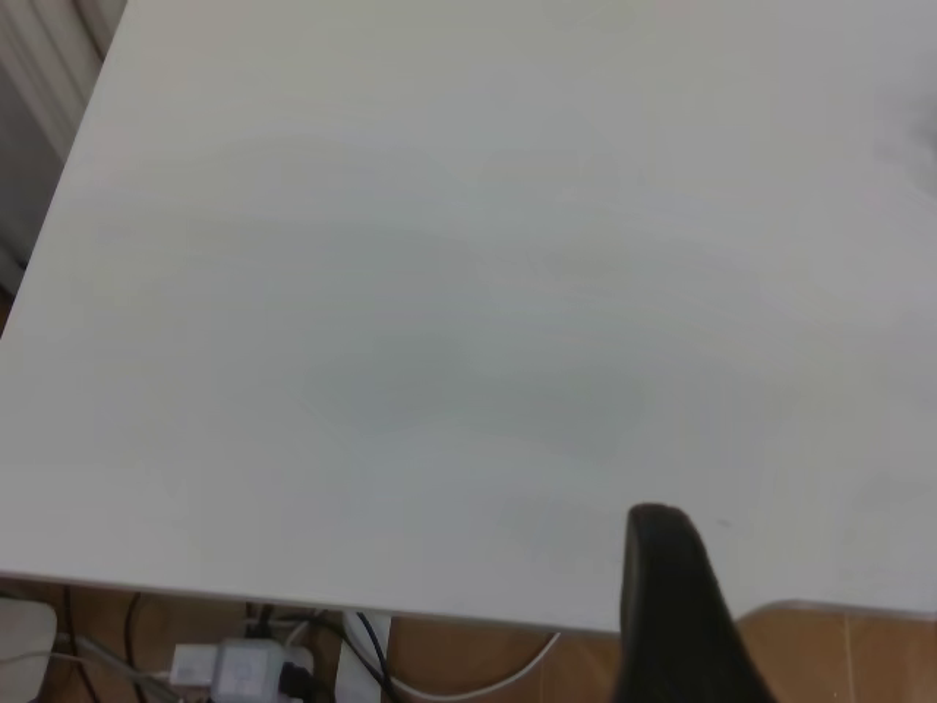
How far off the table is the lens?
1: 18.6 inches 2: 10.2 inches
1: 18.6 inches
